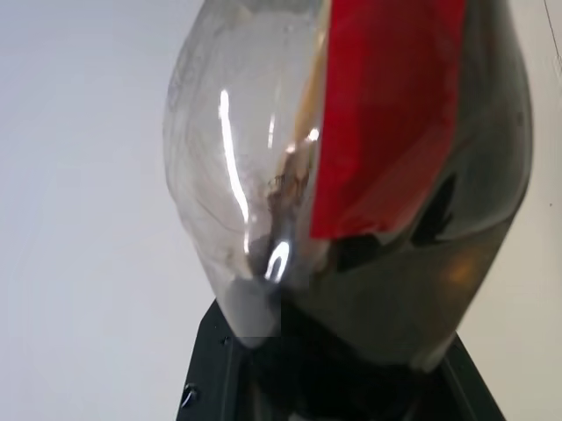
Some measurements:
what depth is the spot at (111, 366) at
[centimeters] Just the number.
30

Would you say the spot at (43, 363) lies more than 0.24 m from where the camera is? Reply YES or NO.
YES

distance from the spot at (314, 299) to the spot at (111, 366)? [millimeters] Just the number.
301

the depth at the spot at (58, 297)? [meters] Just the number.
0.31

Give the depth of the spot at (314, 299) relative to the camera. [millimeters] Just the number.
69

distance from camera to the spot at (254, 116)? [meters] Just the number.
0.19

